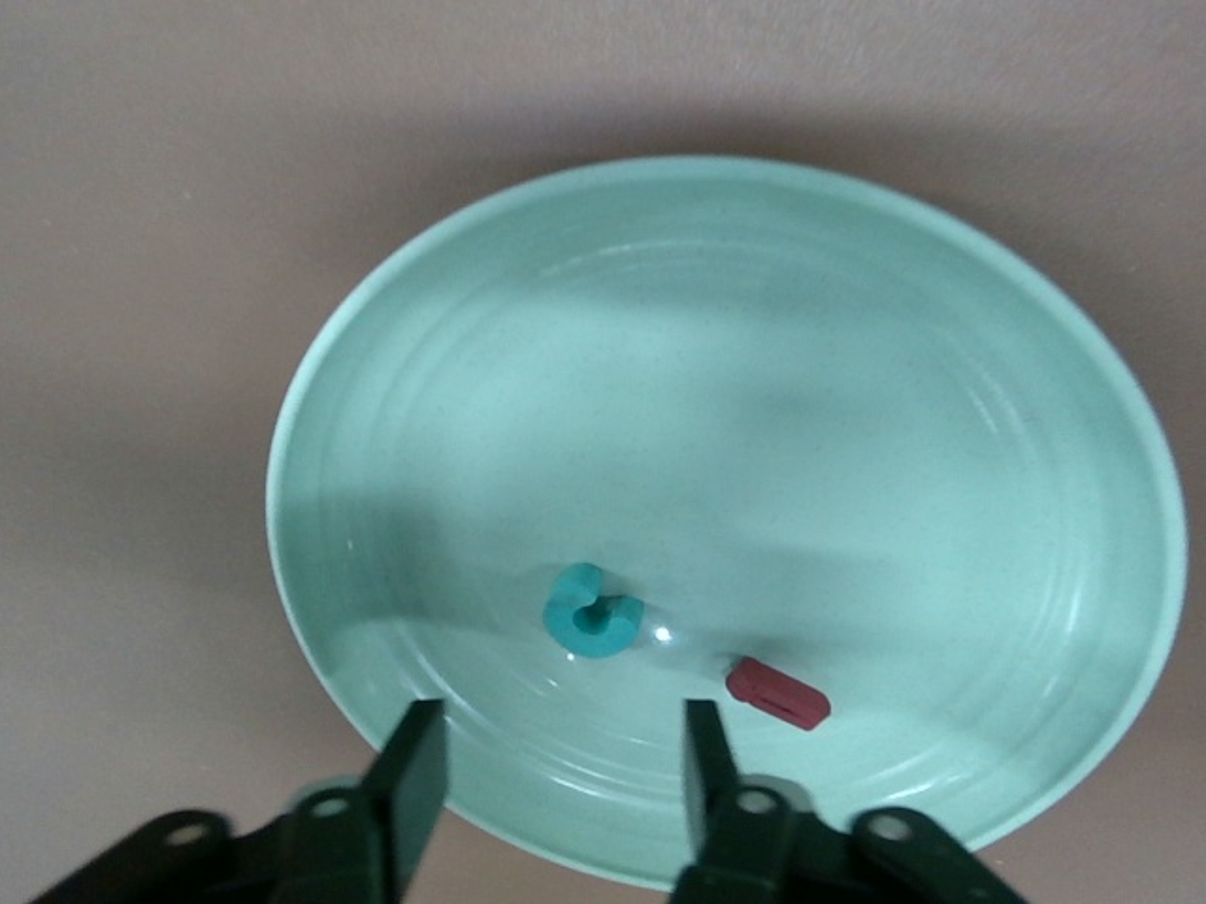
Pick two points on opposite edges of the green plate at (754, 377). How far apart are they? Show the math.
Physical size ≈ 18.9 cm
Edges: (276, 574), (1169, 456)
Size in pixels = √((1169 - 276)² + (574 - 456)²) = 901 px
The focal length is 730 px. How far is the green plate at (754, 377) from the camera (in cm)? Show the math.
Distance from the camera = focal length · physical size / size in pixels = 730 · 18.9 / 901 = 15.3 cm
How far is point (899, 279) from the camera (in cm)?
13.7
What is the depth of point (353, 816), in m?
0.111
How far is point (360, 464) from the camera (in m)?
0.175
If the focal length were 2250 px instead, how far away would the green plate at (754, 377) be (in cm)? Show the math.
Distance from the camera = focal length · physical size / size in pixels = 2250 · 18.9 / 901 = 47.2 cm
